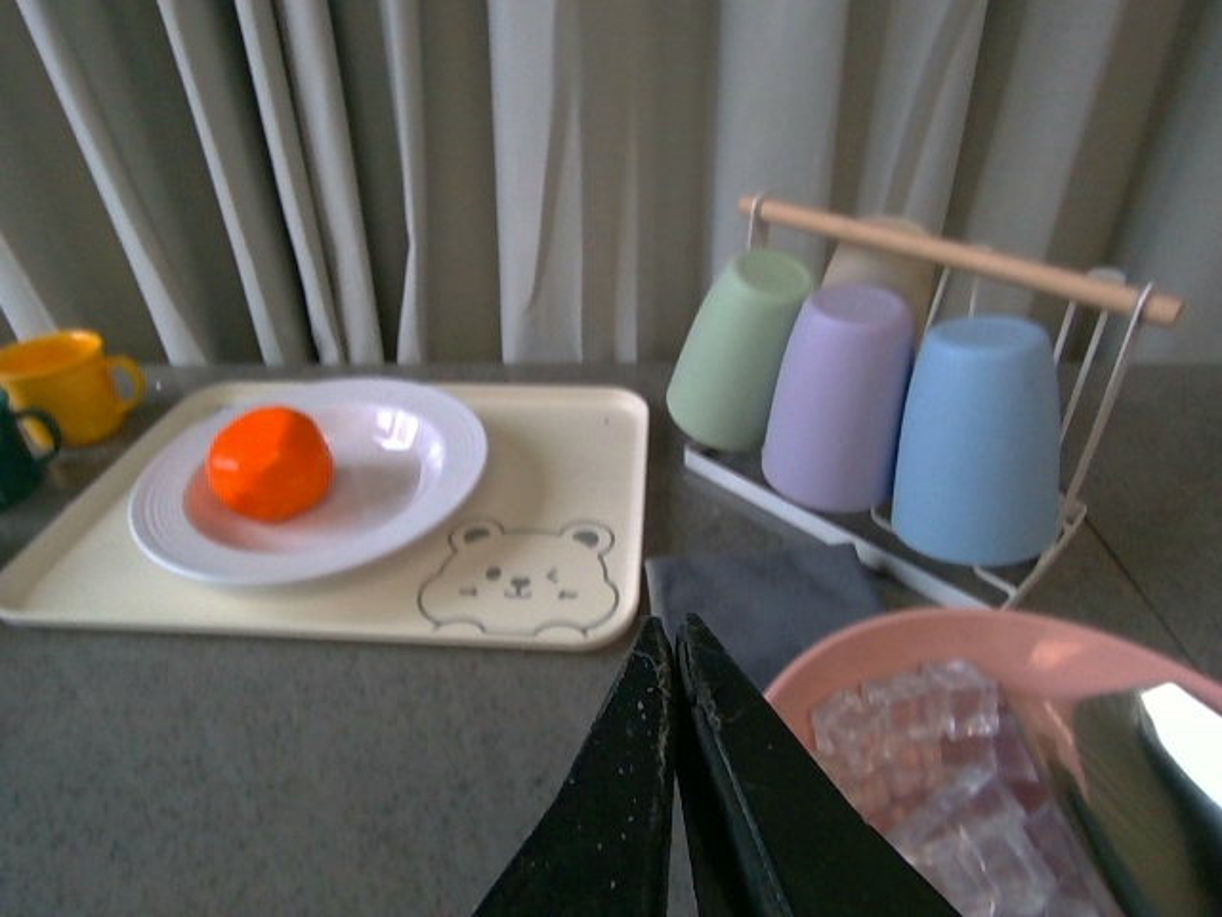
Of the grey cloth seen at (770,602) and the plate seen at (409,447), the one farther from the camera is the plate.
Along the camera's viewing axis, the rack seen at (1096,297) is 355mm out.
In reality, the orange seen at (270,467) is 72mm wide.
